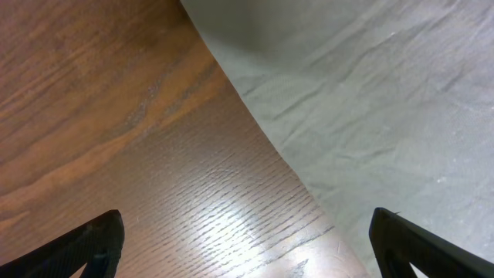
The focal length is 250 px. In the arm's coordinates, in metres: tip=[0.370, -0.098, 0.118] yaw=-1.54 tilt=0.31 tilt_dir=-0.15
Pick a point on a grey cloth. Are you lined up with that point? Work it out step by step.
Grey cloth: pixel (360, 74)
Spot straight below the gripper: (237, 160)
Offset right in the picture ≈ 0.094 m
Offset up in the picture ≈ 0.072 m
Picture right, in the arm's axes = (cos(yaw), sin(yaw)) = (cos(-1.54), sin(-1.54)) = (0.031, -1.000)
Picture up, in the arm's axes = (-sin(yaw), cos(yaw)) = (1.000, 0.031)
Move = offset right × picture right + offset up × picture up = 0.094 × (0.031, -1.000) + 0.072 × (1.000, 0.031) = (0.075, -0.092) m
New position = tip + move = (0.370, -0.098) + (0.075, -0.092) = (0.445, -0.190) m
Distance to move = √(0.075² + (-0.092)²) = 0.119 m
Lined up (within 0.02 m)? 0.119 ≥ 0.02, so no
